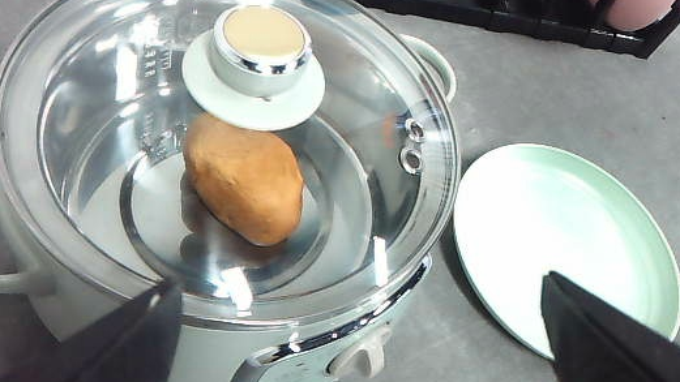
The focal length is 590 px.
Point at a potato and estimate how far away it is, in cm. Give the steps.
Location: (244, 175)
Edge pixels: (185, 165), (300, 200)
Apparent span = √((300 − 185)² + (200 − 165)²) = 120 px
True span ≈ 7.2 cm
Depth = focal length × true span ÷ apparent span = 590 × 7.2 ÷ 120 = 35.4 cm
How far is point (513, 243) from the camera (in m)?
0.501
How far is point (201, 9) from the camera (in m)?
0.384
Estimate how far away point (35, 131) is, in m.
0.291
